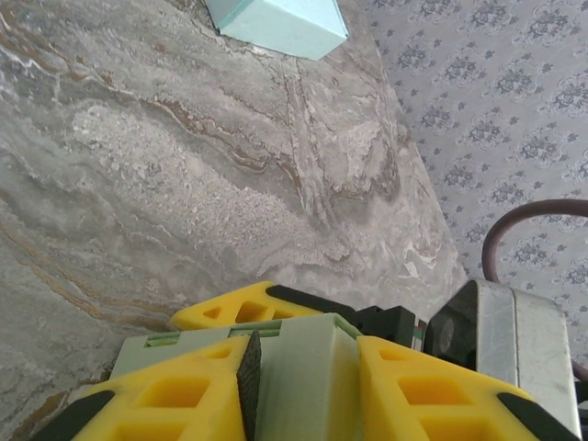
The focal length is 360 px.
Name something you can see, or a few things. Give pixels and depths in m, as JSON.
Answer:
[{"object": "pale blue box", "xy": [276, 23], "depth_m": 0.276}]

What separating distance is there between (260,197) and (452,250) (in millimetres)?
453

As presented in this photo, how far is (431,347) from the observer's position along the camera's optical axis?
0.121 metres

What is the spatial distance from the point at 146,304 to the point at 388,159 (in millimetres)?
383

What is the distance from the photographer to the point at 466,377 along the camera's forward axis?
0.067 metres

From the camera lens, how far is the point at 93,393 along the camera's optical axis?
6.2 centimetres

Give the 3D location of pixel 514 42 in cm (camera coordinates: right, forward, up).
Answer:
(33.6, 55.5, 27.8)

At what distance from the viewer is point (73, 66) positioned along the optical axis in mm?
165

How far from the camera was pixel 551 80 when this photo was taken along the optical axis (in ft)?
1.786

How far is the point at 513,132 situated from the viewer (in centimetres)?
58.6

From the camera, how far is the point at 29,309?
0.414 feet

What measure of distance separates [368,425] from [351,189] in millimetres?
300

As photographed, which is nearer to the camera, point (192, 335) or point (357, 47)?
point (192, 335)

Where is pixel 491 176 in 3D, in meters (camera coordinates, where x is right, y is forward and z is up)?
(0.333, 0.620, 0.077)

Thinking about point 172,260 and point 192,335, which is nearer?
point 192,335

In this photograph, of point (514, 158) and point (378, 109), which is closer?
point (378, 109)

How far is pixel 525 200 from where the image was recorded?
0.604m

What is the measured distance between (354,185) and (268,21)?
0.170 m
